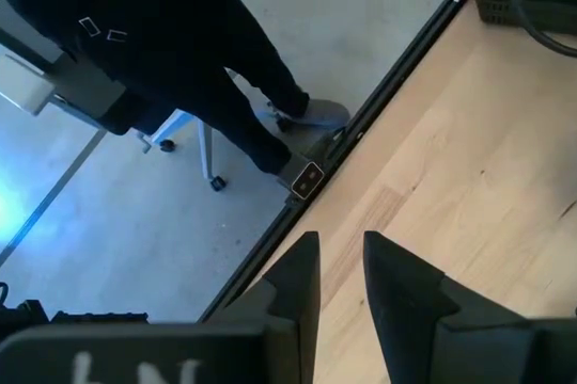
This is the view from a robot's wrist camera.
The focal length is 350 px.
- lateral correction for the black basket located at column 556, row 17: right
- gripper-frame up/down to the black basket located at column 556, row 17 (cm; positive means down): -10
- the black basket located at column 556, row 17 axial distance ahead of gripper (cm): 32
